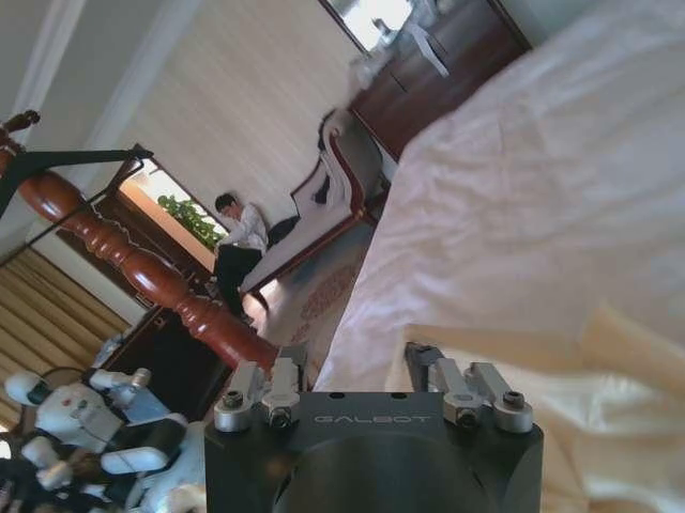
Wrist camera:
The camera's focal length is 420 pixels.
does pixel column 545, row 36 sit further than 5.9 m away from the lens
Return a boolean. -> false
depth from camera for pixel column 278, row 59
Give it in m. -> 3.532 m
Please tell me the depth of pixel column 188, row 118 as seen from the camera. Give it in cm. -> 408.9 cm
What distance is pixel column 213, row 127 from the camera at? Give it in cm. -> 406.8 cm
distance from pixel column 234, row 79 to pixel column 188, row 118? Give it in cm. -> 67.8 cm
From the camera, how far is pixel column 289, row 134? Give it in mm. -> 3896 mm
